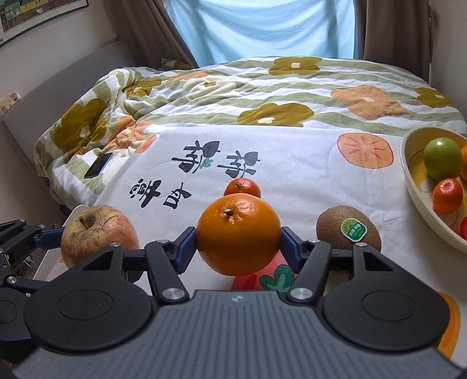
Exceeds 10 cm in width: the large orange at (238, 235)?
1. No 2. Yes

1

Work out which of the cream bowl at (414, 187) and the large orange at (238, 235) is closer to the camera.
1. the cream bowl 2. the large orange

2

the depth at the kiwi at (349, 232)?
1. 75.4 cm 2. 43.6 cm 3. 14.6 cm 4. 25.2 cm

3

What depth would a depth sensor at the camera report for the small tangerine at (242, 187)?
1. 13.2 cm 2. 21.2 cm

2

